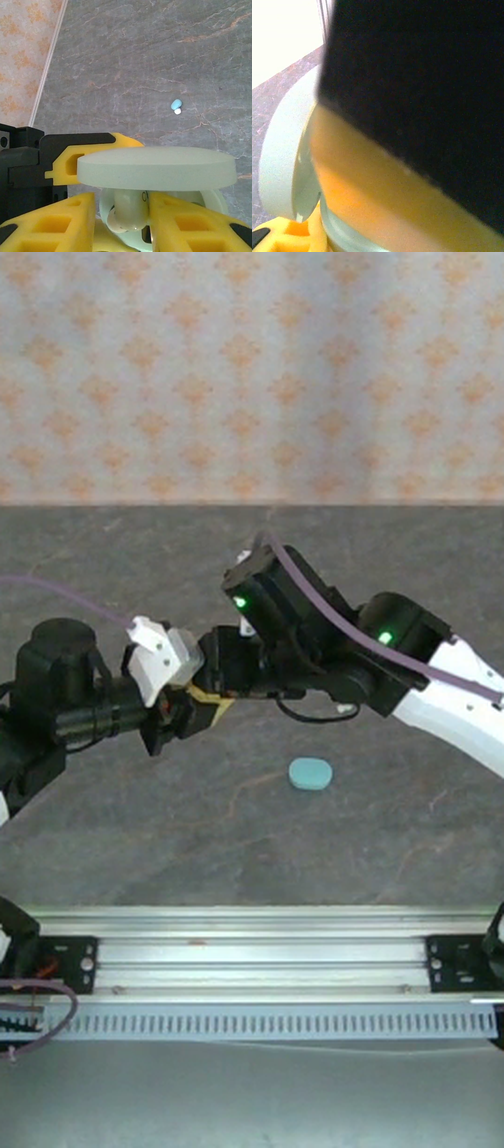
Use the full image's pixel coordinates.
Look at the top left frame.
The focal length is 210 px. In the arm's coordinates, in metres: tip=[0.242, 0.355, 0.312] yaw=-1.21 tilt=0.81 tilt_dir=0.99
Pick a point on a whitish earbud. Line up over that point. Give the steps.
Whitish earbud: at (128, 216)
Spot straight below the gripper: (121, 201)
Error right in the image ≈ 0.007 m
Error up in the image ≈ -0.005 m
Image right, in the arm's axes = (cos(yaw), sin(yaw)) = (cos(-1.21), sin(-1.21)) = (0.353, -0.936)
Image up, in the arm's axes = (-sin(yaw), cos(yaw)) = (0.936, 0.353)
Move = error right · image right + error up · image up = 0.007 · (0.353, -0.936) + (-0.005) · (0.936, 0.353) = (-0.002, -0.008) m
Target = tip + move = (0.242, 0.355) + (-0.002, -0.008) = (0.240, 0.347) m
Length of the move = √((-0.002)² + (-0.008)²) = 0.008 m
Already lined up (within 0.02 m)? 0.008 < 0.02, so yes
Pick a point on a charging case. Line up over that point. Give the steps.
Charging case: at (215, 202)
Spot straight below the gripper: (121, 201)
Error right in the image ≈ 0.037 m
Error up in the image ≈ 0.000 m
Image right, in the arm's axes = (cos(yaw), sin(yaw)) = (cos(-1.21), sin(-1.21)) = (0.353, -0.936)
Image up, in the arm's axes = (-sin(yaw), cos(yaw)) = (0.936, 0.353)
Move = error right · image right + error up · image up = 0.037 · (0.353, -0.936) + 0.000 · (0.936, 0.353) = (0.013, -0.035) m
Target = tip + move = (0.242, 0.355) + (0.013, -0.035) = (0.255, 0.320) m
Length of the move = √(0.013² + (-0.035)²) = 0.037 m
Already lined up (within 0.02 m)? 0.037 ≥ 0.02, so no
